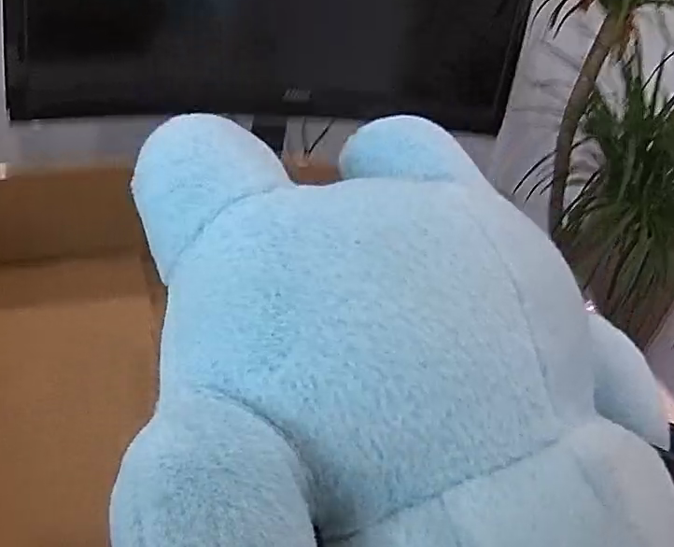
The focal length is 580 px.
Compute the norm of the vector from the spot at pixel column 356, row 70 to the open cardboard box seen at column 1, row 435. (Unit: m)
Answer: approx. 1.072 meters
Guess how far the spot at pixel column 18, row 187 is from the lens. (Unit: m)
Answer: approx. 0.252 meters
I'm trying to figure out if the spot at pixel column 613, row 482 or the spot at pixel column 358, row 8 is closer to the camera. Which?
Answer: the spot at pixel column 613, row 482
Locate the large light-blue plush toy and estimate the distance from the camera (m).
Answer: column 393, row 398, 0.102 meters
